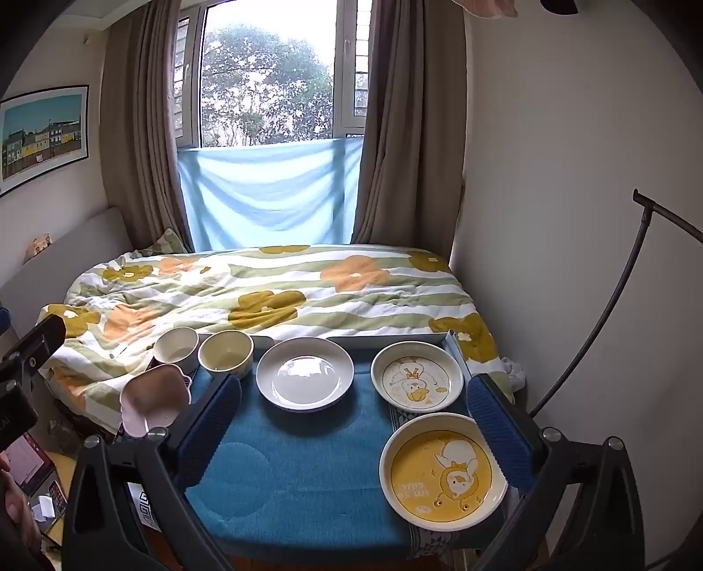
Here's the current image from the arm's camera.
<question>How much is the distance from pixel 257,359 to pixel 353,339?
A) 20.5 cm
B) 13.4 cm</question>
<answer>A)</answer>
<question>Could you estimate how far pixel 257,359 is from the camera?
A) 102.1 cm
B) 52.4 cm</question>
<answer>B)</answer>
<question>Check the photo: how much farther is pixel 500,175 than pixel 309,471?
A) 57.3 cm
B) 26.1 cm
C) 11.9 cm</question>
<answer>A)</answer>
